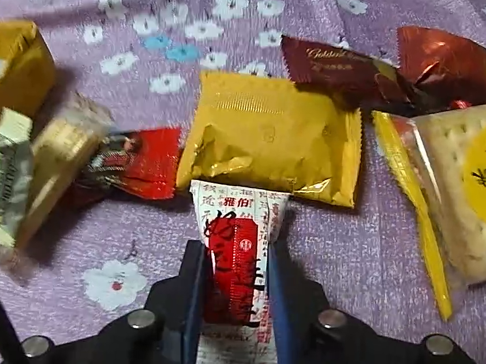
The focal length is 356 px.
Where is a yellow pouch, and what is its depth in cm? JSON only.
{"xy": [275, 139], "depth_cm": 13.4}
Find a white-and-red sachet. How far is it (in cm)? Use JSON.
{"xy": [238, 277], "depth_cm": 11.7}
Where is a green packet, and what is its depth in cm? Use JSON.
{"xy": [7, 168], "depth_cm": 12.3}
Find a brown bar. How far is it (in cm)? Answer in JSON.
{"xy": [333, 64], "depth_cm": 15.5}
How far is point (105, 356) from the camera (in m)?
0.064
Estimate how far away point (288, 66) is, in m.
0.150
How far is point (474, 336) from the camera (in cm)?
10.0
